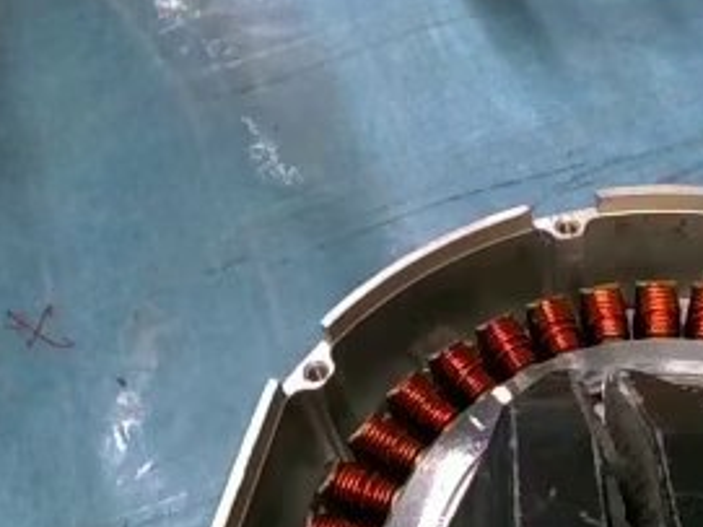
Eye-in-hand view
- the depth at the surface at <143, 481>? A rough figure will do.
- 0.15 metres
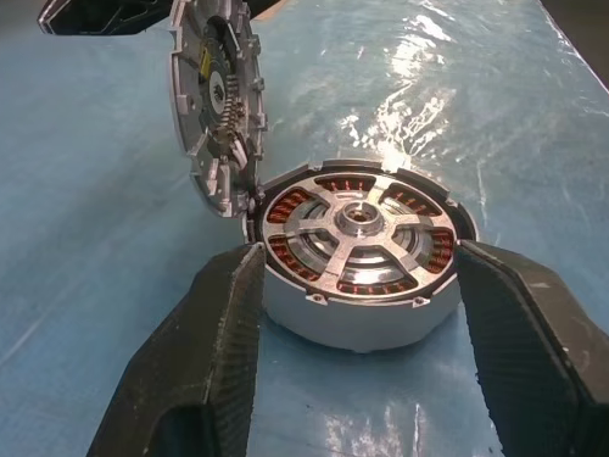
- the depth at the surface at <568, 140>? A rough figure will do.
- 0.33 metres
